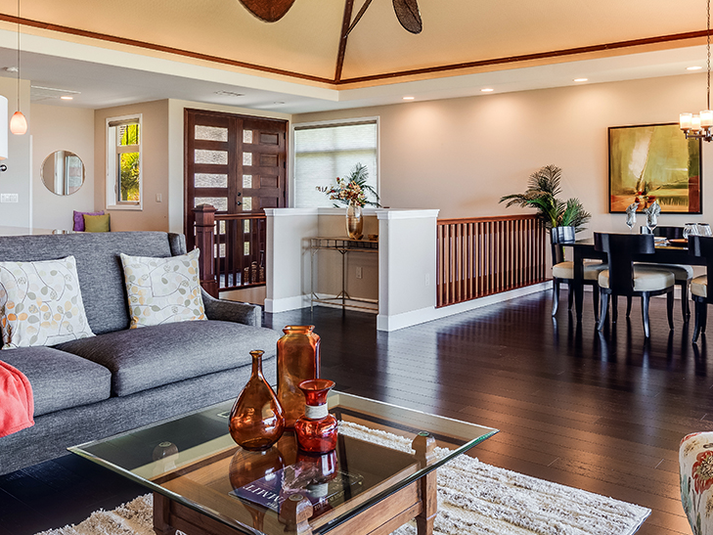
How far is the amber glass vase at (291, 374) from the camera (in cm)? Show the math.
Edges: (291, 325), (291, 430)
Real size ≈ 36.4 cm
Size in the image = 430 - 325 = 105 px
Focal length ≈ 660 px
Distance from the camera = focal length × real size / size in the image = 660 × 36.4 / 105 = 228.8 cm
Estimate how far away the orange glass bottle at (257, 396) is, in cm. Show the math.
Edges: (257, 350), (256, 450)
Real size ≈ 31.8 cm
Size in the image = √((257 - 256)² + (450 - 350)²) = 100 px
Distance from the camera = focal length × real size / size in the image = 660 × 31.8 / 100 = 209.9 cm
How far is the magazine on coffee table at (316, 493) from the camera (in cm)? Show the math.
Edges: (233, 489), (358, 489)
Real size ≈ 35.6 cm
Size in the image = 358 - 233 = 125 px
Distance from the camera = focal length × real size / size in the image = 660 × 35.6 / 125 = 188.0 cm
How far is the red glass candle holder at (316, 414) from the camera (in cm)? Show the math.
Edges: (316, 378), (316, 452)
Real size ≈ 23.1 cm
Size in the image = 452 - 378 = 74 px
Distance from the camera = focal length × real size / size in the image = 660 × 23.1 / 74 = 206.0 cm
